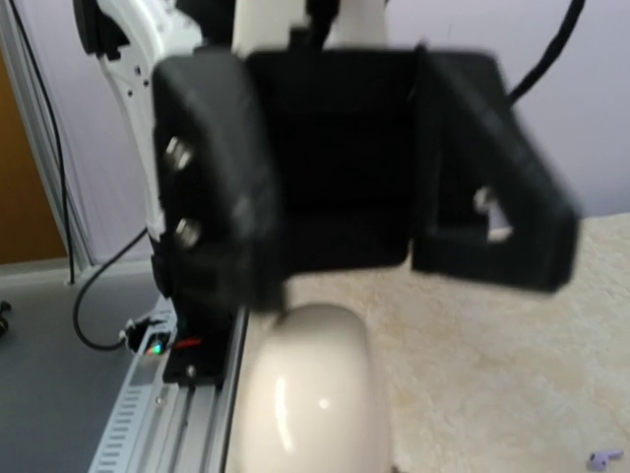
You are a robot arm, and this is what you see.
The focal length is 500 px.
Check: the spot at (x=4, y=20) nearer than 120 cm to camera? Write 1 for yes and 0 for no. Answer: 1
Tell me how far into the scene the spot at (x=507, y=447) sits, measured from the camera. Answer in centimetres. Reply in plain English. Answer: The depth of the spot at (x=507, y=447) is 39.8 cm.
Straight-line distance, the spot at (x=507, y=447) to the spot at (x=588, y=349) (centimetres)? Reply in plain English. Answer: Straight-line distance, the spot at (x=507, y=447) to the spot at (x=588, y=349): 16.5 cm.
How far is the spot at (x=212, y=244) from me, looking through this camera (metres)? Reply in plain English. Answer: Seen from the camera, the spot at (x=212, y=244) lies at a depth of 0.124 m.
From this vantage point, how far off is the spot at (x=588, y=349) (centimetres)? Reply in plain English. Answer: From where the picture was taken, the spot at (x=588, y=349) is about 48.6 cm away.
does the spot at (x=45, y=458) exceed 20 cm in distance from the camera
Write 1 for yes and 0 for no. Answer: 1
